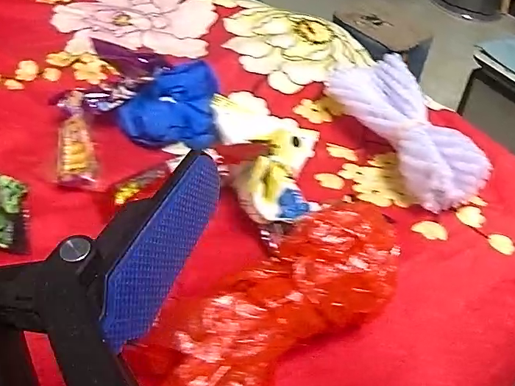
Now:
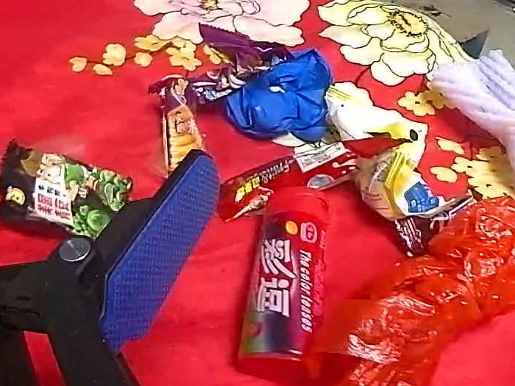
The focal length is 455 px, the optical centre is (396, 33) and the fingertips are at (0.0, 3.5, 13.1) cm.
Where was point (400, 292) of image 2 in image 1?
[231, 294]
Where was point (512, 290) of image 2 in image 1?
[356, 297]
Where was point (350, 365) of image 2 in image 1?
[178, 361]
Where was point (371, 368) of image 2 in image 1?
[198, 366]
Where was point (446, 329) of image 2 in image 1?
[280, 332]
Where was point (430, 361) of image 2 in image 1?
[264, 362]
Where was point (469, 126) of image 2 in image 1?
[365, 132]
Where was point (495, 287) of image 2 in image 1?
[335, 294]
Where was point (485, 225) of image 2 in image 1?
[321, 230]
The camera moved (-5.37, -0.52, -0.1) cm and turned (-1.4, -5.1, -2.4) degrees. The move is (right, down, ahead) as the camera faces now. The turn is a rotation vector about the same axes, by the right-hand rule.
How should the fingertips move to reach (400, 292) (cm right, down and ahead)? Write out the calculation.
Match in image 1: (231, 294)
Lens distortion: too large to triangulate
Depth by eye ≈ 14.6 cm
Right of the camera ≈ 0.1 cm
Down from the camera ≈ 9.5 cm
Offset = (right, down, depth) − fingertips = (0.1, 9.5, 14.6) − (0.0, 3.5, 13.1) = (0.1, 6.0, 1.5) cm
Between the fingers? no
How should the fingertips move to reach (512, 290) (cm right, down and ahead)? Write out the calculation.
Match in image 1: (356, 297)
Lens distortion: too large to triangulate
Depth by eye ≈ 16.4 cm
Right of the camera ≈ 4.9 cm
Down from the camera ≈ 10.8 cm
Offset = (right, down, depth) − fingertips = (4.9, 10.8, 16.4) − (0.0, 3.5, 13.1) = (4.9, 7.3, 3.3) cm
Between the fingers? no
